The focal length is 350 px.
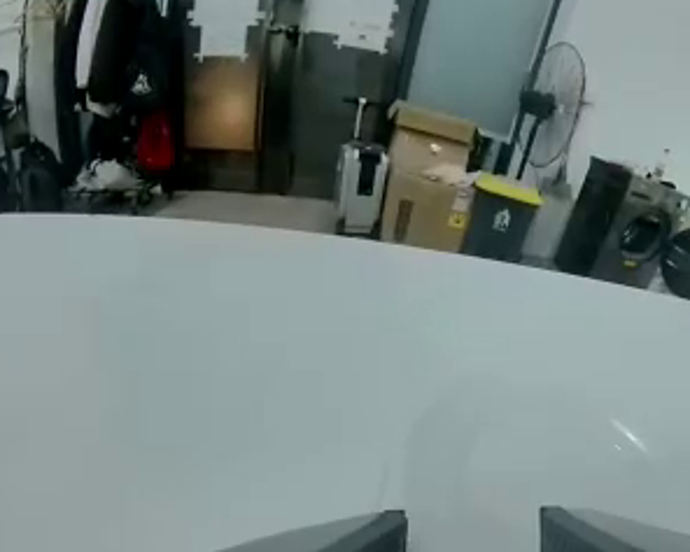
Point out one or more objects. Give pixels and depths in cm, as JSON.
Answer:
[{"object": "plates", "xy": [551, 478], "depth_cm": 13.3}]

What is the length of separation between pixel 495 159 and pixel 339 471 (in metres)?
2.890

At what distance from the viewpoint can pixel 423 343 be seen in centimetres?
22.9

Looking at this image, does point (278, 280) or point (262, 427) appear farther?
point (278, 280)

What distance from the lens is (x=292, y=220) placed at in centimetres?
242.8

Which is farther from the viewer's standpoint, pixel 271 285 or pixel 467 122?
pixel 467 122

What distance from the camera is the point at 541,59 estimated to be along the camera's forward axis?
2.140m

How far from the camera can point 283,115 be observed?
2546 mm

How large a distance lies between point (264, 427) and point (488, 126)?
111.53 inches

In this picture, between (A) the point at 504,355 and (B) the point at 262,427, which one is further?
(A) the point at 504,355

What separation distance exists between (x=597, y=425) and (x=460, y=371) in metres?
0.095

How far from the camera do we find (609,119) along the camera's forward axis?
1990 mm

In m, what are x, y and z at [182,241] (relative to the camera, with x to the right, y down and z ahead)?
(-0.148, -0.034, 0.337)

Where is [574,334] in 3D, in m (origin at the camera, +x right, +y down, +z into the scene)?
(0.186, 0.044, 0.245)

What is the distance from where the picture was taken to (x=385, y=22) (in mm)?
2204

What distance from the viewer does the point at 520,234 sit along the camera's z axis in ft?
6.108

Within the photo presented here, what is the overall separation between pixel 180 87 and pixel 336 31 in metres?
1.125

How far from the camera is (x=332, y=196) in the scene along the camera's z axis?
2807 millimetres
